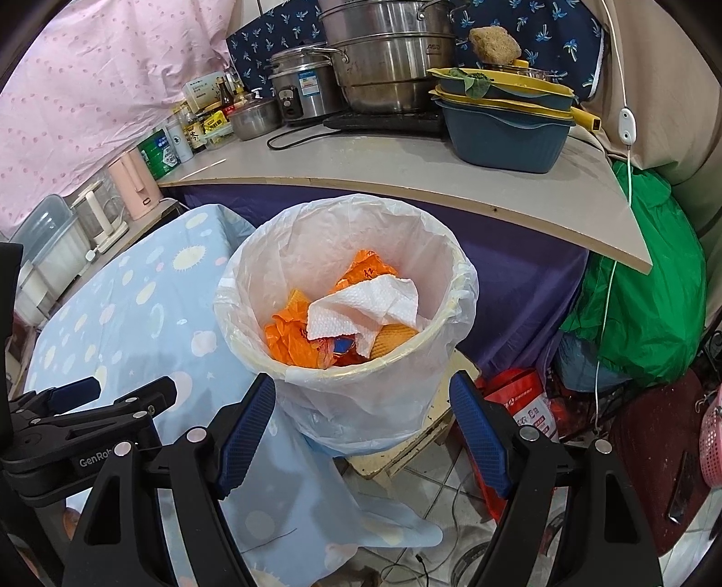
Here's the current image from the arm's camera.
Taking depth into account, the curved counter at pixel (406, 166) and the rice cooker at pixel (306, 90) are 0.50 meters apart.
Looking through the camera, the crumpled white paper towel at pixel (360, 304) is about 0.30 meters away.
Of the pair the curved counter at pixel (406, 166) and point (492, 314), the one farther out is point (492, 314).
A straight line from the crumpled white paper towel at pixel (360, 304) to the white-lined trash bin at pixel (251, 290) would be 0.12 meters long.
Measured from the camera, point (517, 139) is 0.29 meters away.
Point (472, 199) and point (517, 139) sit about 0.12 meters from each other.
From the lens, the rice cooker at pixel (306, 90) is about 0.63 meters away.
